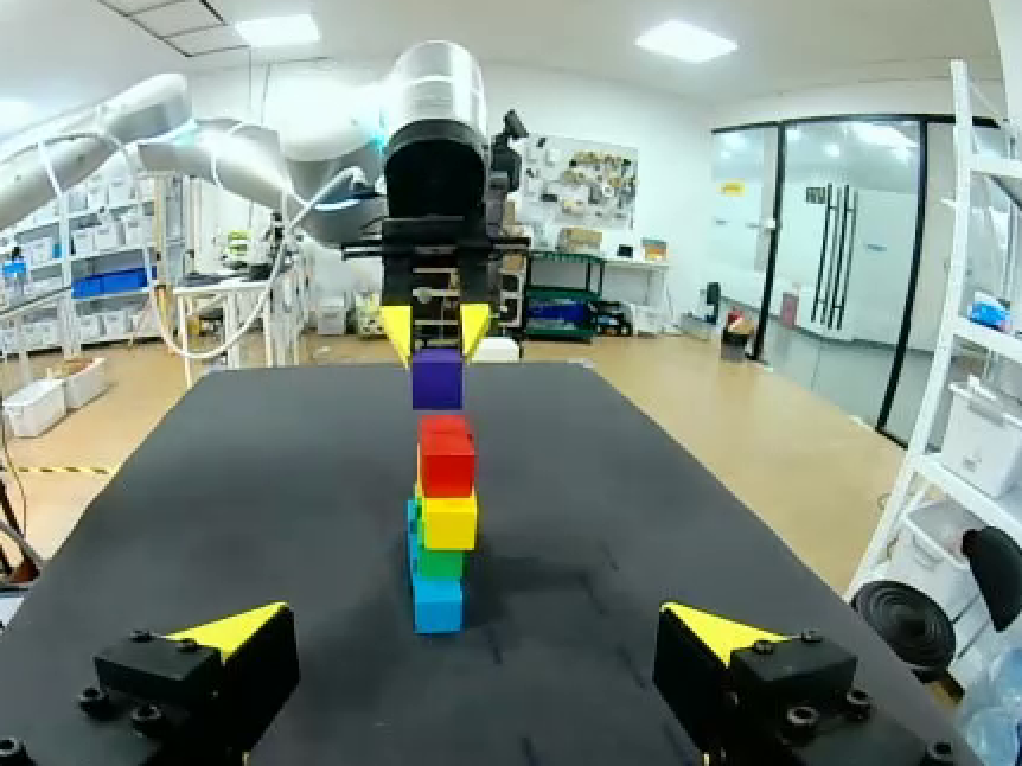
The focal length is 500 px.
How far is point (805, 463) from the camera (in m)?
2.311
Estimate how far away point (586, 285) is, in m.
4.473
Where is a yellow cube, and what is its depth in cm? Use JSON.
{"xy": [449, 518], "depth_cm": 29.4}
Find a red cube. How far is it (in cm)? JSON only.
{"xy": [444, 430], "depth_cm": 32.2}
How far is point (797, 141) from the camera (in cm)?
323.8
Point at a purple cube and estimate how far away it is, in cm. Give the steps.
Pixel: (439, 364)
Edge pixels: (436, 349), (436, 409)
Size in pixels = 409 - 349 = 60 px
True size ≈ 3.5 cm
Distance = focal length · true size / size in pixels = 500 · 3.5 / 60 = 29.2 cm
